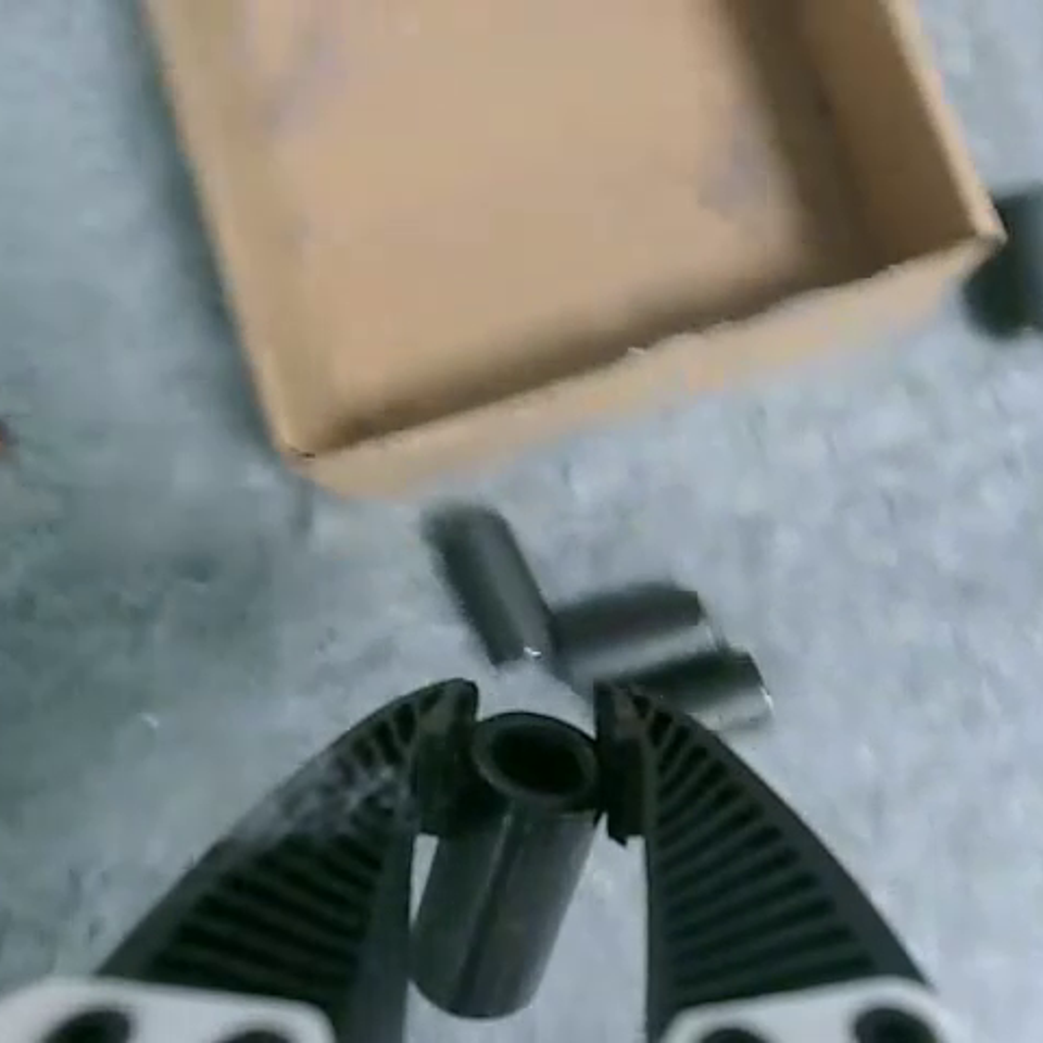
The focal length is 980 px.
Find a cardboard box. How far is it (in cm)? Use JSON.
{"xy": [479, 205], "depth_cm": 26.1}
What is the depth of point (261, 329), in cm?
21.7
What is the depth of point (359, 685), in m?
0.243
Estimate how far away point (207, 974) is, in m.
0.078
